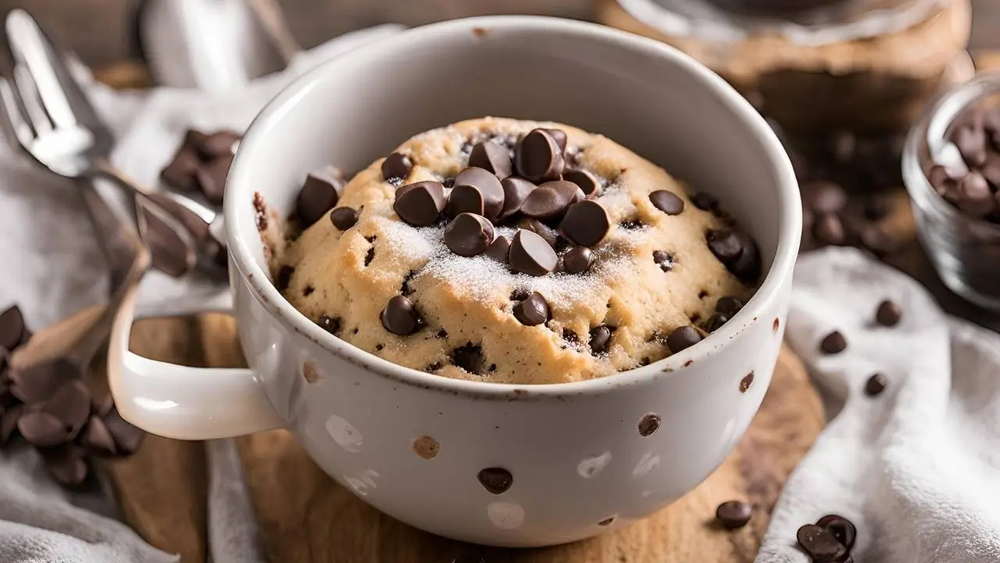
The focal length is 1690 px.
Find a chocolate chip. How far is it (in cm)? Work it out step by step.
Location: (551, 199)
Edge pixels: (521, 210), (579, 188)
Size in pixels = √((579 - 521)² + (210 - 188)²) = 62 px
Real size ≈ 1.1 cm
Depth = focal length · real size / size in pixels = 1690 · 1.1 / 62 = 30.0 cm
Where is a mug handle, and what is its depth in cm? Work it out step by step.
Location: (182, 391)
Edge pixels: (108, 359), (280, 427)
Size in pixels = √((280 - 108)² + (427 - 359)²) = 185 px
Real size ≈ 3.2 cm
Depth = focal length · real size / size in pixels = 1690 · 3.2 / 185 = 29.2 cm
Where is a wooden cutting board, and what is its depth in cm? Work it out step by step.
Location: (372, 535)
Edge pixels: (112, 475), (777, 495)
Size in pixels = √((777 - 112)² + (495 - 475)²) = 665 px
Real size ≈ 13.0 cm
Depth = focal length · real size / size in pixels = 1690 · 13.0 / 665 = 33.0 cm
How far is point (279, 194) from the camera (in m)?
0.32
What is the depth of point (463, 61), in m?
0.34
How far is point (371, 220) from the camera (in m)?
0.30
